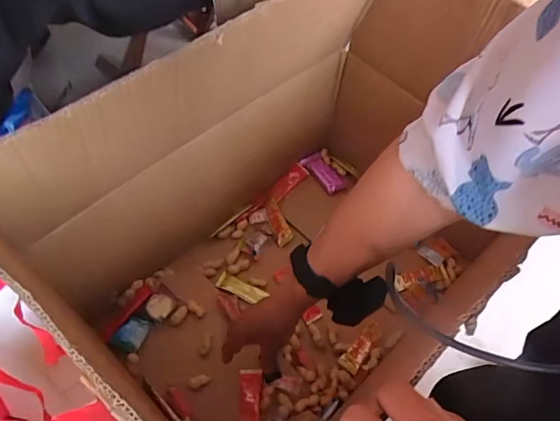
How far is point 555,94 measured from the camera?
0.212 m

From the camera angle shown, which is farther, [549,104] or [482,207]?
[482,207]

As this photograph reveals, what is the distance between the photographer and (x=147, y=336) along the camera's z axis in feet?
2.178

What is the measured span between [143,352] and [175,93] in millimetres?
389

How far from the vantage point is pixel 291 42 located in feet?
1.933

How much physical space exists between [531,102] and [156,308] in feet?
1.930

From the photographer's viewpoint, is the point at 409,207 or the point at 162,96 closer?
the point at 409,207

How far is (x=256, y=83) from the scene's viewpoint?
601 millimetres

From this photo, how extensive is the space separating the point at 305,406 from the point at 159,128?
16.55 inches

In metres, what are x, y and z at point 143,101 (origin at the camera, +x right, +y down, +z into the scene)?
(-0.130, -0.103, 0.447)

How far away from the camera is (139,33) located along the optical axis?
58.9 centimetres

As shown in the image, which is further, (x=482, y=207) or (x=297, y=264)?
(x=297, y=264)

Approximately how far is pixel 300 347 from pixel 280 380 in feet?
0.192

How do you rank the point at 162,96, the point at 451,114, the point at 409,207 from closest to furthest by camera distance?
the point at 451,114
the point at 409,207
the point at 162,96

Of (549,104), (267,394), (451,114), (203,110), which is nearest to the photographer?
(549,104)

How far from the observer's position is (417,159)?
1.061 feet

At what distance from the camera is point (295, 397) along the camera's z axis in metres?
0.626

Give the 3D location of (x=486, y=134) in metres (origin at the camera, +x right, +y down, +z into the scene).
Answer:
(0.120, -0.043, 0.259)

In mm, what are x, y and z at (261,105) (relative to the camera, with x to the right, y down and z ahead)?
(-26, -152, 675)

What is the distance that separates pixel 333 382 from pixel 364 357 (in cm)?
6.5

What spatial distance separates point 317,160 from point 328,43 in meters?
0.245

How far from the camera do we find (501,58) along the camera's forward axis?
0.259m

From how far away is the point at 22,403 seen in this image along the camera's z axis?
44.6 cm
